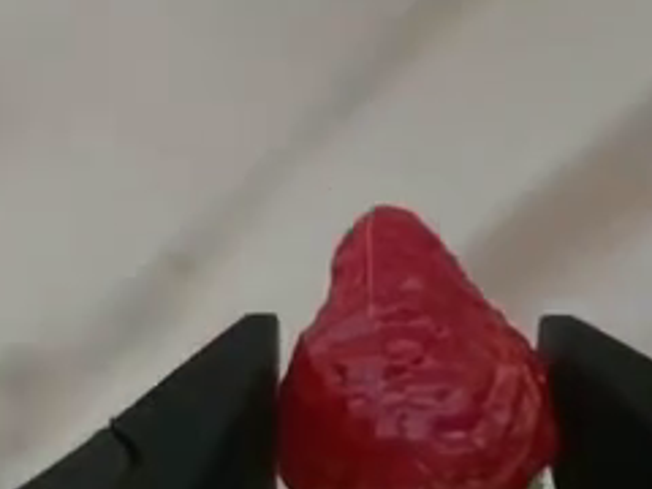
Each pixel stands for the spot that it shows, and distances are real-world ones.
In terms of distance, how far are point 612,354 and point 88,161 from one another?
0.146m

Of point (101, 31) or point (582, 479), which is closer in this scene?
point (582, 479)

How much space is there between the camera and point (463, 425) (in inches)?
3.45

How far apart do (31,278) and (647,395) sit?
0.174 metres

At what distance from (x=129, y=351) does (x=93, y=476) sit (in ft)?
0.543

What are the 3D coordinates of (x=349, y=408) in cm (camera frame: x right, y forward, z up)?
(0.2, 8.9, -1.6)

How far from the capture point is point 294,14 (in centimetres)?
18.7

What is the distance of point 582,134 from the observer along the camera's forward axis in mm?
191

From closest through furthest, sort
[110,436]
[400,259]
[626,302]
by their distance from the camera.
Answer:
[110,436] → [400,259] → [626,302]

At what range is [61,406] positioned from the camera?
239mm

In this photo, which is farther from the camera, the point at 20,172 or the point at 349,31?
the point at 20,172

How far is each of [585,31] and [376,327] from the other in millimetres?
114

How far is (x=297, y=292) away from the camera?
0.216 m

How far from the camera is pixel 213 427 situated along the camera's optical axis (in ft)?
0.247

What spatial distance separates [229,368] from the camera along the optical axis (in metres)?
0.090

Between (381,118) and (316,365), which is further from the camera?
(381,118)

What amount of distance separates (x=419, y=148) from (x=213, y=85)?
48 mm

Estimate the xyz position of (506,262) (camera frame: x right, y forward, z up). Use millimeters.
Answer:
(43, 207, -4)

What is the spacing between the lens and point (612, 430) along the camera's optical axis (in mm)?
85

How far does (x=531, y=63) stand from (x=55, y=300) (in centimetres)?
13.0

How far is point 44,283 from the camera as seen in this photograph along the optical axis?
22.2cm

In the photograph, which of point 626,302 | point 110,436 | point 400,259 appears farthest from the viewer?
point 626,302

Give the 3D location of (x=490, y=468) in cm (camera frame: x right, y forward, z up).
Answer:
(1.6, 8.8, -2.2)
